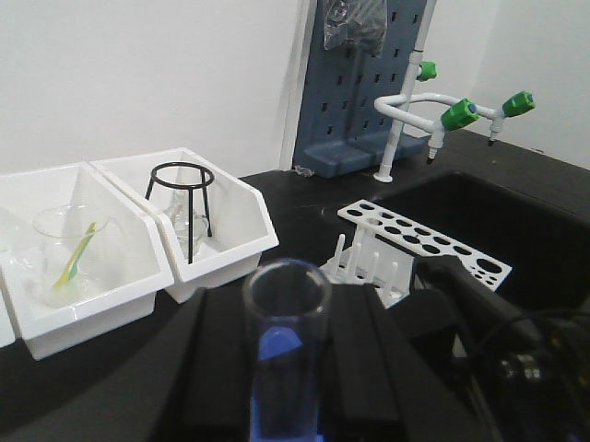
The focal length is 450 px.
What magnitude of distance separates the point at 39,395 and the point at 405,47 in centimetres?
102.7

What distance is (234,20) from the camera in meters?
0.77

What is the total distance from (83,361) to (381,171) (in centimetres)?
74.5

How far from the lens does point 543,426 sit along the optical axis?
6.70 inches

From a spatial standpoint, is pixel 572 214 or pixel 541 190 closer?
pixel 572 214

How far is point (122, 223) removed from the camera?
1.780 feet

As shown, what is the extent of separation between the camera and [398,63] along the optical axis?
1.12 metres

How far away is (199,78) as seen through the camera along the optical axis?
77.1cm

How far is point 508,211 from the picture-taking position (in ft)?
3.63

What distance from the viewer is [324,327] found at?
0.314 feet

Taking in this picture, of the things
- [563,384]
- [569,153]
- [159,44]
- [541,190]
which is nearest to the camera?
[563,384]

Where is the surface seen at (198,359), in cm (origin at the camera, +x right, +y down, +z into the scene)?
(-1.7, 3.0, 9.1)

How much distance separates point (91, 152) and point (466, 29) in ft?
3.83

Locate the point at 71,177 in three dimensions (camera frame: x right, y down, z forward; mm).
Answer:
(-290, -41, 616)

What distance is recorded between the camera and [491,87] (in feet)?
5.04

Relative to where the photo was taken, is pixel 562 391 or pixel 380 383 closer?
pixel 380 383

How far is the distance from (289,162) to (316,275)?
910 mm

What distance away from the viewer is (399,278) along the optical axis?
1.966 ft

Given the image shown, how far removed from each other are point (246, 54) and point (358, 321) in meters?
0.78

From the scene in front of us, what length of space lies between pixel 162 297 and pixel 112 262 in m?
0.07

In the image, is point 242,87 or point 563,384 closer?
point 563,384

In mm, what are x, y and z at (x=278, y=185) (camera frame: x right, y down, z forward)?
(-16, -44, 924)

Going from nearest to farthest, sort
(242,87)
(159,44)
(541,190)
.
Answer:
1. (159,44)
2. (242,87)
3. (541,190)
